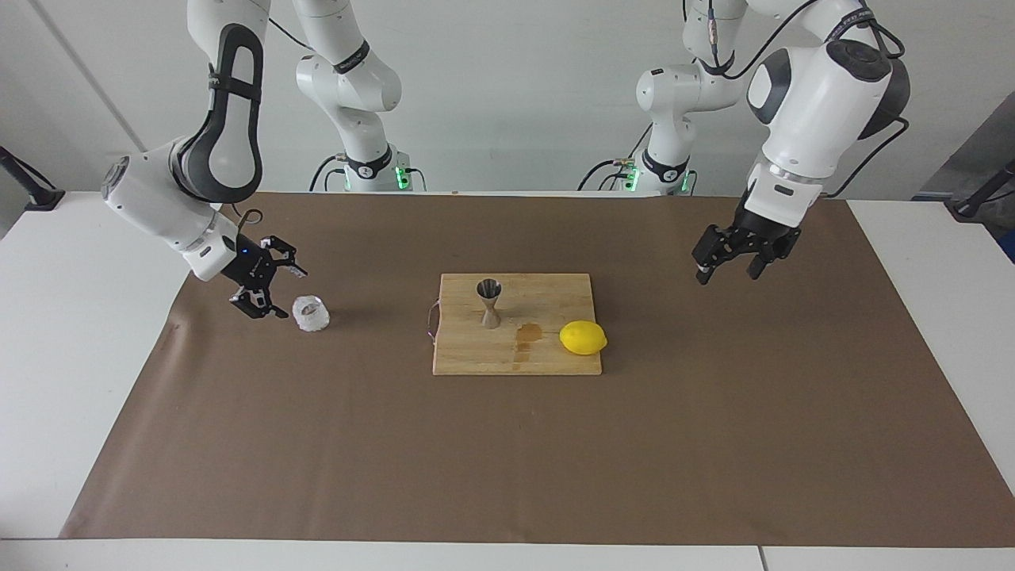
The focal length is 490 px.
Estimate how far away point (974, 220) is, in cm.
121.8
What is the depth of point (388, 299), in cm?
106.0
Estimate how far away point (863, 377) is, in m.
0.966
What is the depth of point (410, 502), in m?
0.818
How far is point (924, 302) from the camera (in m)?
1.078
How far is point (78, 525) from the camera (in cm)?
78.9
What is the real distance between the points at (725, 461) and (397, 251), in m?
0.802
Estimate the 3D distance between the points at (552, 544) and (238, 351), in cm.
70.3
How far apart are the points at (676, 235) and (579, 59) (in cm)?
78.5
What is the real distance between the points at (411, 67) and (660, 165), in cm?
89.1
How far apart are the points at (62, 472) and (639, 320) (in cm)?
109.3
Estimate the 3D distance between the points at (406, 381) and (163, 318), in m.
0.542
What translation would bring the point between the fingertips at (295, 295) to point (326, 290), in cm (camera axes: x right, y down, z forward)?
1.1, -0.8, 13.2
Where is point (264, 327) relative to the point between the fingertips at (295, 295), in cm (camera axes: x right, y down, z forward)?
-9.7, 6.8, 7.5
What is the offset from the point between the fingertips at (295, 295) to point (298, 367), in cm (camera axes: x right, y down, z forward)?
-0.4, 14.3, 2.3
